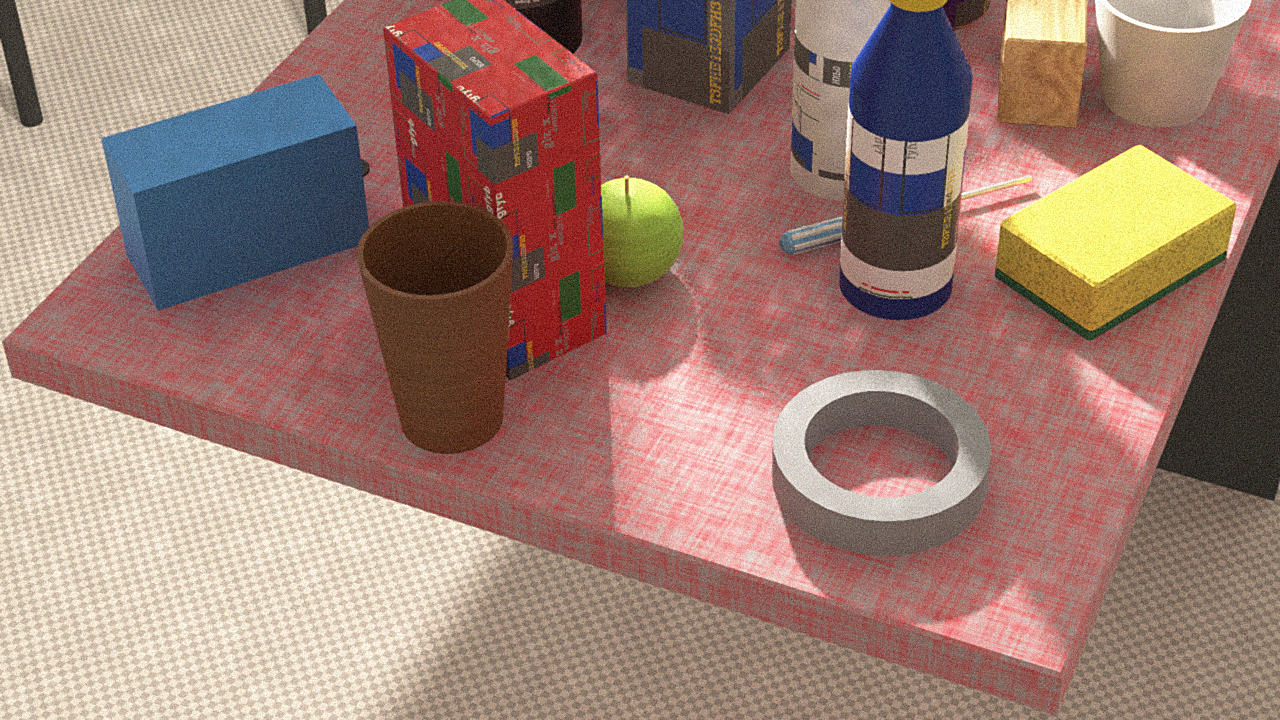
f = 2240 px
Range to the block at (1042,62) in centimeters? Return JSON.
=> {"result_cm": 130.7}
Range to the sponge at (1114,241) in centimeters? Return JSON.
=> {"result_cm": 119.3}
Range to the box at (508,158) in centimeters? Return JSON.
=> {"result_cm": 108.6}
